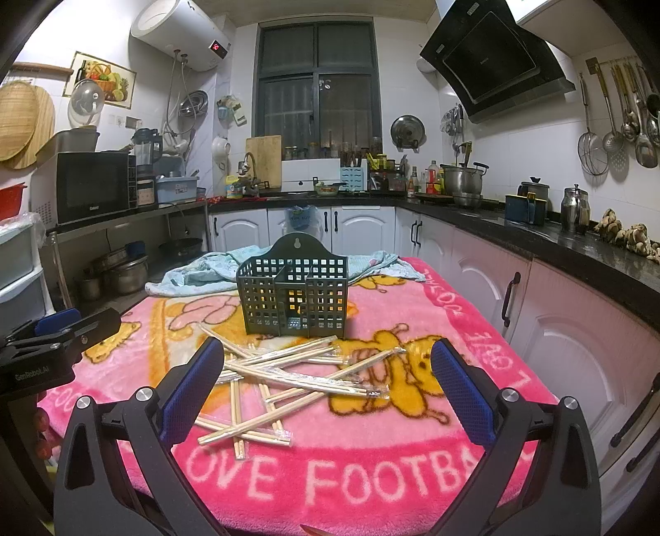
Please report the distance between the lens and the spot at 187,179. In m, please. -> 1.34 m.
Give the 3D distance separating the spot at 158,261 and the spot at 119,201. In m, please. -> 0.68 m.
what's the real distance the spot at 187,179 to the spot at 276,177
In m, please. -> 0.83 m.
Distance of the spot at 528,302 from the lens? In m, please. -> 0.39 m.
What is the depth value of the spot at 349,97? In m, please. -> 1.89 m.
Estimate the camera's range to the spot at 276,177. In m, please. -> 2.01 m.
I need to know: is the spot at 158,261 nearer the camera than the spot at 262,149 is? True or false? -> True.
